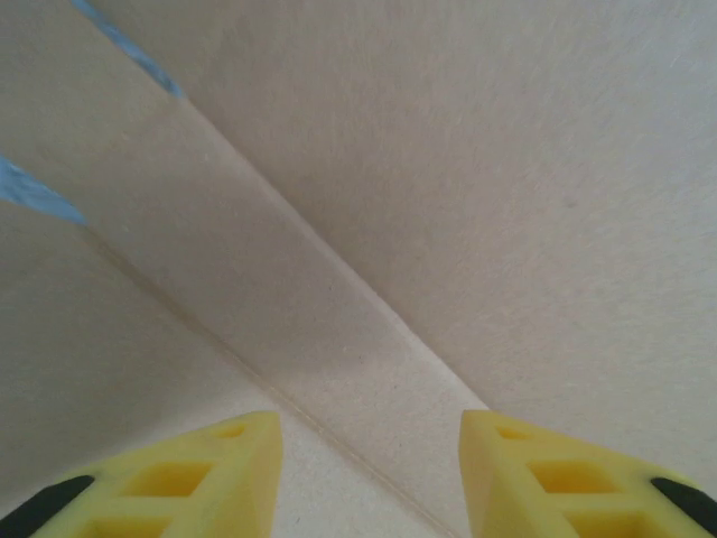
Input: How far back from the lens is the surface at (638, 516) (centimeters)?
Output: 5.6
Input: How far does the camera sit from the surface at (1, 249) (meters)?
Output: 0.168
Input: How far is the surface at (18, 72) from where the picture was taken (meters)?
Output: 0.167
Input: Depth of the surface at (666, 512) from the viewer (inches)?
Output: 2.2
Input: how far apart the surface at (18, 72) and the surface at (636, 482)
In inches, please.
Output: 8.9
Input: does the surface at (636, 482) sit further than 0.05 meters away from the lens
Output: Yep.
